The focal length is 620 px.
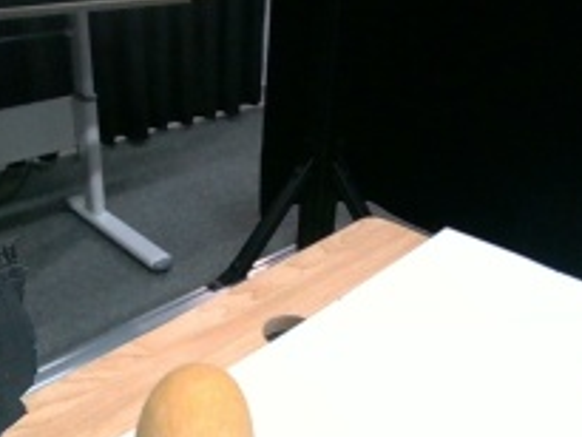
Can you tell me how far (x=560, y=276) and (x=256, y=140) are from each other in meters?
2.050

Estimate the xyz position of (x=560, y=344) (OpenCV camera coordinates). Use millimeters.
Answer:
(225, 106, 518)

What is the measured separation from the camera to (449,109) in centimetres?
120.2

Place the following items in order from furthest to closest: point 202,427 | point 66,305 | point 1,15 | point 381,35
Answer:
point 66,305 → point 381,35 → point 1,15 → point 202,427

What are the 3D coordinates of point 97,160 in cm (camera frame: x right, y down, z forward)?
(-55.4, -16.6, 174.9)

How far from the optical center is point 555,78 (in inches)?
40.65

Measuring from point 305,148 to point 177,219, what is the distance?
1.934ft

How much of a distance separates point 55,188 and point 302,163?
0.993 metres

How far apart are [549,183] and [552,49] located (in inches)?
8.66

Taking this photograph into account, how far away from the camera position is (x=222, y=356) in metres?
0.498

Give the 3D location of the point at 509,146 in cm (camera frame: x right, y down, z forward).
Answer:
(38.8, -12.8, 111.6)

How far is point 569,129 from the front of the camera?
3.383 ft

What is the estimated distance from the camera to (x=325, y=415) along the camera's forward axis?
428 millimetres

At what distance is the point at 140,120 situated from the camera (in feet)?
7.903

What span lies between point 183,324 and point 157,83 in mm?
2015

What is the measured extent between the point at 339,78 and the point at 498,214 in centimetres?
49.5

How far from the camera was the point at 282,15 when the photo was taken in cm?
143.2

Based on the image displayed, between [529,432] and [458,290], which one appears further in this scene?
[458,290]

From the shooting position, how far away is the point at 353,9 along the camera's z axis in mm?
1367

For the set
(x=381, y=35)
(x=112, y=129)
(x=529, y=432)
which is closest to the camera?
(x=529, y=432)

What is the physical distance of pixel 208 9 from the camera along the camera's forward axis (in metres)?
2.445

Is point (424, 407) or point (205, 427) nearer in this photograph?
point (205, 427)

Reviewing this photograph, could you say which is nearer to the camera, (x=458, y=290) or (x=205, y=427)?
(x=205, y=427)
